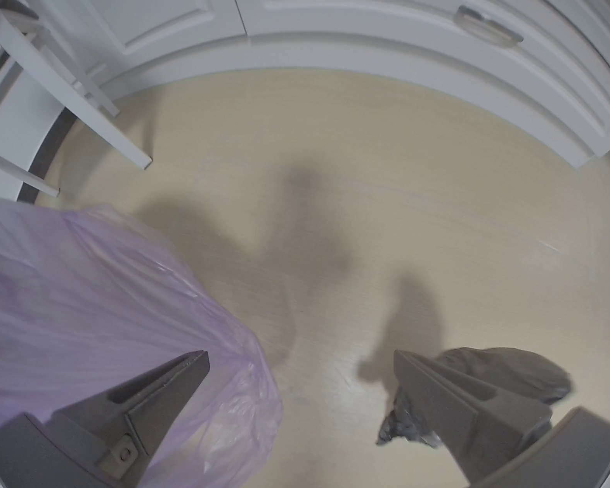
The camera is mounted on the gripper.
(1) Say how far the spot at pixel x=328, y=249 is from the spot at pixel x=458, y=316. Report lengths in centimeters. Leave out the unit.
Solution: 18.1
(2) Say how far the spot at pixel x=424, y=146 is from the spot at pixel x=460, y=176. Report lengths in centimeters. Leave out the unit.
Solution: 6.9
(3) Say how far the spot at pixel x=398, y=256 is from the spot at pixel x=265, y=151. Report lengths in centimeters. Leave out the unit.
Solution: 23.5
